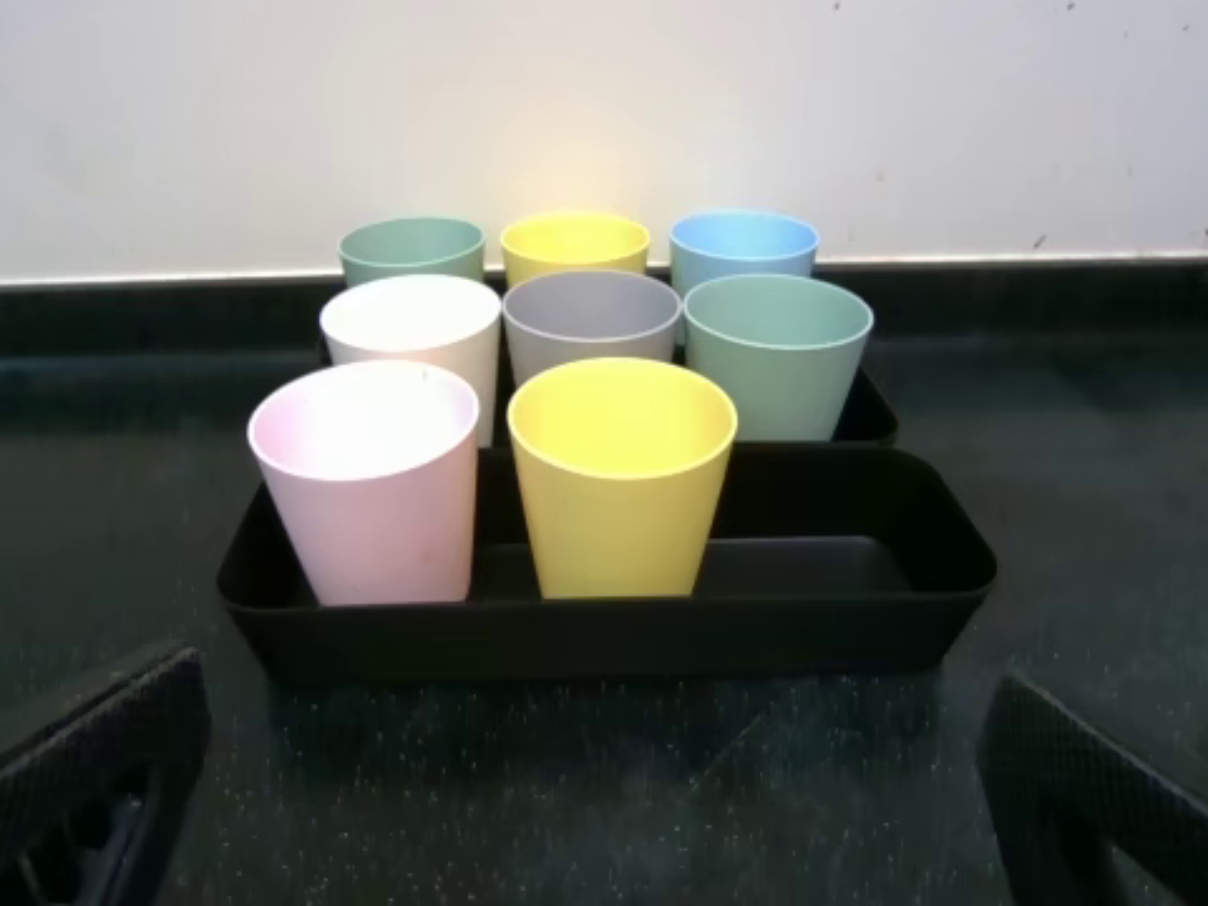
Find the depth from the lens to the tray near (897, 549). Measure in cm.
It's 33.0 cm away.
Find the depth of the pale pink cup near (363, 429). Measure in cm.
It's 30.5 cm away.
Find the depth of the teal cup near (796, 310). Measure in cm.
It's 40.0 cm away.
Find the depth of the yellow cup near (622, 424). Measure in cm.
It's 30.1 cm away.
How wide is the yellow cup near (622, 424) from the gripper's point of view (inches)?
I'd say 2.5 in.
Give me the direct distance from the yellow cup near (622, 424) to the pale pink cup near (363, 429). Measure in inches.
About 3.8 in, straight-line.
